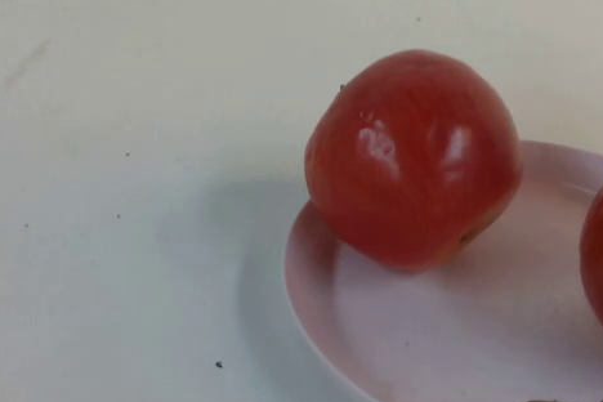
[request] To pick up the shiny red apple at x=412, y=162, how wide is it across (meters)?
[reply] 0.077m
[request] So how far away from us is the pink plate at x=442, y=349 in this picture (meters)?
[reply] 0.292m
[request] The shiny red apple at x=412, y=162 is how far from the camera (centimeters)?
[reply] 27.4cm
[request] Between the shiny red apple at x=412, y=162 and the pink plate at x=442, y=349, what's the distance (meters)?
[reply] 0.071m
